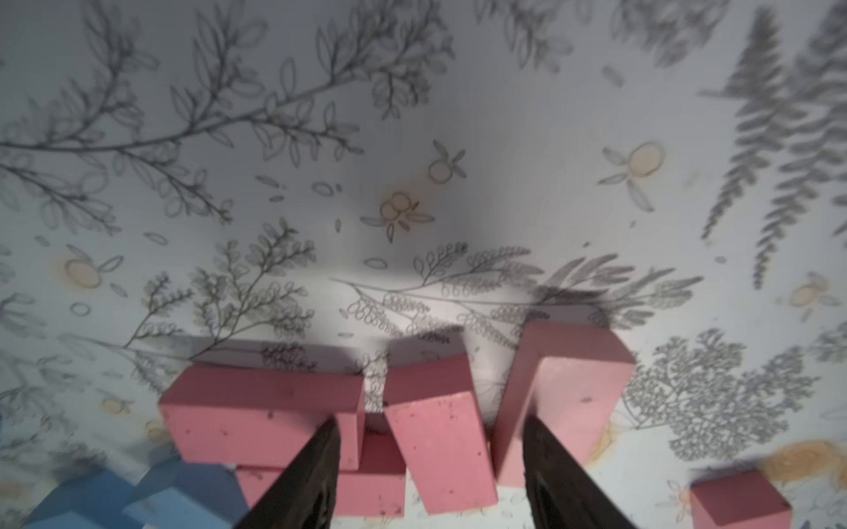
Q1. If the robot clears objects from right to left in the image, which does it pick first, the pink block @ 430,397 or the light blue brick @ 183,497?
A1. the pink block

Q2. After rotating this photo by 360 degrees, is the pink block @ 430,397 to the left or right of the light blue brick @ 183,497?
A2. right

